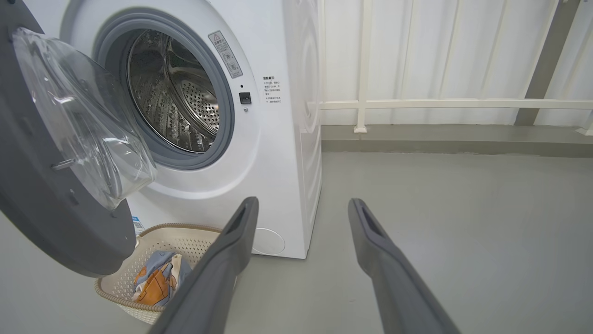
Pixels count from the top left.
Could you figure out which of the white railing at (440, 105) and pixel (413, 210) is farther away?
The white railing at (440, 105), it's more distant.
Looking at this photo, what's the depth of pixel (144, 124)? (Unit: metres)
Approximately 0.588 m.
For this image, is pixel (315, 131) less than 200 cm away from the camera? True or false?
True
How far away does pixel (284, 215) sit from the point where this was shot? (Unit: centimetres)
The depth is 55.9 cm.
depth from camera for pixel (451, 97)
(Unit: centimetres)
115.6 cm from the camera.
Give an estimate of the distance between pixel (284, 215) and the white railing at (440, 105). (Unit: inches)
Just about 41.5 in.
